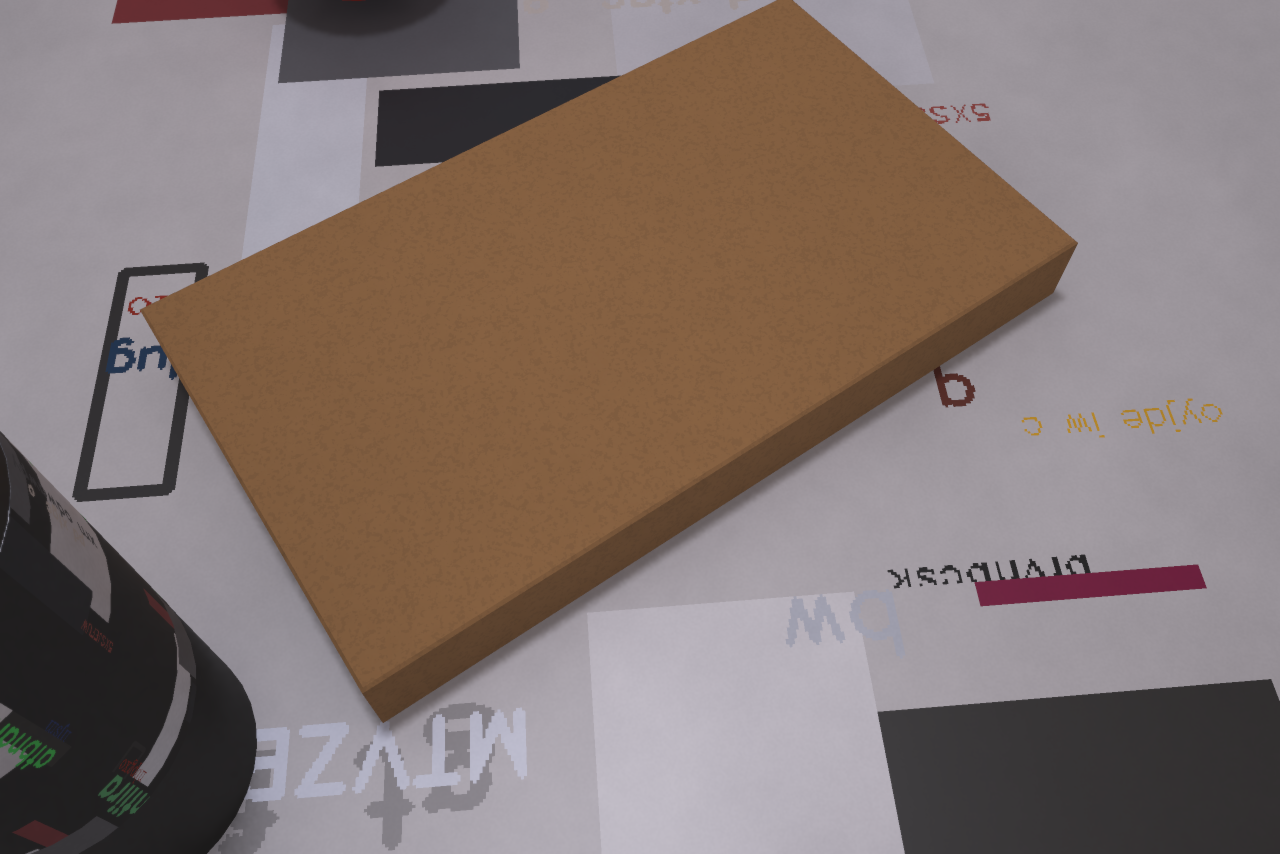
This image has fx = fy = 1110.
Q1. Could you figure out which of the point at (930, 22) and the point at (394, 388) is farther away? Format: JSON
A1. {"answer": "point at (930, 22)"}

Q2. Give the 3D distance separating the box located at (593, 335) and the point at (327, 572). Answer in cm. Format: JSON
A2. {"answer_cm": 8.7}

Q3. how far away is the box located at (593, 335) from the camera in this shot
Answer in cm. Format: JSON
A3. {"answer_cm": 28.4}

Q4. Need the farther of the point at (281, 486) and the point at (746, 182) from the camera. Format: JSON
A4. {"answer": "point at (746, 182)"}

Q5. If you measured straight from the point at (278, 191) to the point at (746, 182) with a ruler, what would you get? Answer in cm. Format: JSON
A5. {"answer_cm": 14.4}

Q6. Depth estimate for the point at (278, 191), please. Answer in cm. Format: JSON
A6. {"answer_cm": 34.1}

